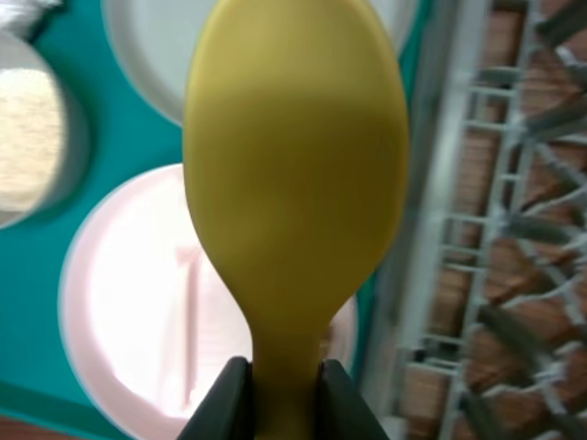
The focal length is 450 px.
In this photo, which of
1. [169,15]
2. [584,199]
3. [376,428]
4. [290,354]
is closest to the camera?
[376,428]

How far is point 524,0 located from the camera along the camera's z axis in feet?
0.80

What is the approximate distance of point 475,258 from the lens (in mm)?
259

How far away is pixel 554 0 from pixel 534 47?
0.093 feet

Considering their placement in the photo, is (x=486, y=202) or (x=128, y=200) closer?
(x=486, y=202)

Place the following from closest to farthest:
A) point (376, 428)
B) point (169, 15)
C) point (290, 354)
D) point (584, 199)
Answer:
point (376, 428)
point (290, 354)
point (584, 199)
point (169, 15)

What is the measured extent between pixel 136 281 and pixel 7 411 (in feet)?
0.42

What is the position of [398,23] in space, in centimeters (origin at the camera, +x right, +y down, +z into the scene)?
(6.0, -11.2, 25.5)

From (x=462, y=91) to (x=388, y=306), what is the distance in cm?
10.7

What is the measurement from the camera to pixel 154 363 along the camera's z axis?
11.65 inches

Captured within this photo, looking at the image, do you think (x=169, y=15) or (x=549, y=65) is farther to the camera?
(x=169, y=15)

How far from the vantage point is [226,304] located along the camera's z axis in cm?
28.7

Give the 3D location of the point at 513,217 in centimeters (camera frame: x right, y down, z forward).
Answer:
(12.4, -0.2, 25.2)

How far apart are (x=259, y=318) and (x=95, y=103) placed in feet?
0.85

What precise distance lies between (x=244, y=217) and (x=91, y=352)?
0.855 feet

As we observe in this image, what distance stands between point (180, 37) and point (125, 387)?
234 mm

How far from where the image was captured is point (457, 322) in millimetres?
263

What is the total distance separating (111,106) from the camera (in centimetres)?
29.2

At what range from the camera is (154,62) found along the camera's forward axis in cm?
28.2

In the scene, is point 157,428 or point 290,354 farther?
point 157,428

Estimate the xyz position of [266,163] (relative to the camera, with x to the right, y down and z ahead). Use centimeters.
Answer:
(-0.5, -1.0, 8.3)

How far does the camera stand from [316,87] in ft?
0.27

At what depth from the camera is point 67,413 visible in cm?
30.4
